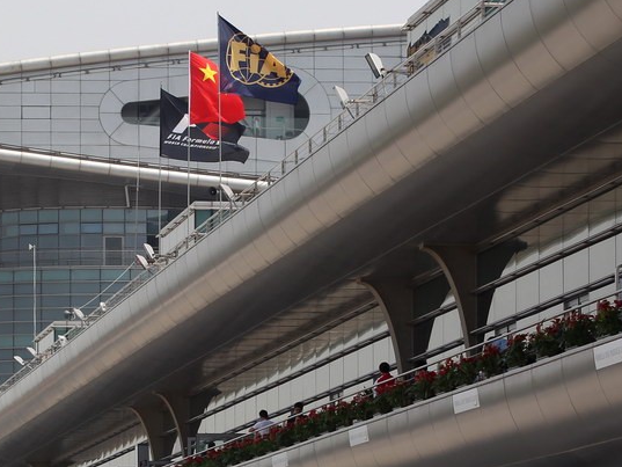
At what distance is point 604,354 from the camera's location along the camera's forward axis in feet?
82.2

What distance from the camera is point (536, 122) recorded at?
28.9m

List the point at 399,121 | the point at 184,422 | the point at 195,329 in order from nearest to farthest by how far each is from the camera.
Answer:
1. the point at 399,121
2. the point at 195,329
3. the point at 184,422

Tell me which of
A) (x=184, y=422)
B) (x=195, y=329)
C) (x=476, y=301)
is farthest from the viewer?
(x=184, y=422)

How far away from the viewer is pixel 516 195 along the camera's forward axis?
33531mm

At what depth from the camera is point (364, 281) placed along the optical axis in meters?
40.3

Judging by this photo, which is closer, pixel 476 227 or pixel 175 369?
pixel 476 227

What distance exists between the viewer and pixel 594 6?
25321mm

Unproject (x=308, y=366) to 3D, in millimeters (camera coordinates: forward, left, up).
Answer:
(47886, 56, -3252)

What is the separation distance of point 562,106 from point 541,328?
3.16 metres

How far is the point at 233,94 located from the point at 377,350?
705cm

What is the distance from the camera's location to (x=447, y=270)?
3722 cm

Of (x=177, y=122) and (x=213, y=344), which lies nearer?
(x=213, y=344)

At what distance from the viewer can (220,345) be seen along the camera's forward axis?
49.1 meters

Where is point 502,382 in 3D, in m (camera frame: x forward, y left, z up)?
(27.78, -2.68, -2.10)

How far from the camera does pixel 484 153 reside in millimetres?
30578

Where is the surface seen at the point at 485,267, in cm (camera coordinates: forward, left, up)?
(3721, -328, -64)

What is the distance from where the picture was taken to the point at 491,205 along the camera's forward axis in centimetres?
3422

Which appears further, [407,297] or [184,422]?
[184,422]

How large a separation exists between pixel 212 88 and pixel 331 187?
1367 cm

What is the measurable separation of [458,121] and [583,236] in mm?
4587

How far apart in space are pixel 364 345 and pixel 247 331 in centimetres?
422

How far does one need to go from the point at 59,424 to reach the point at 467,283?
93.0 ft
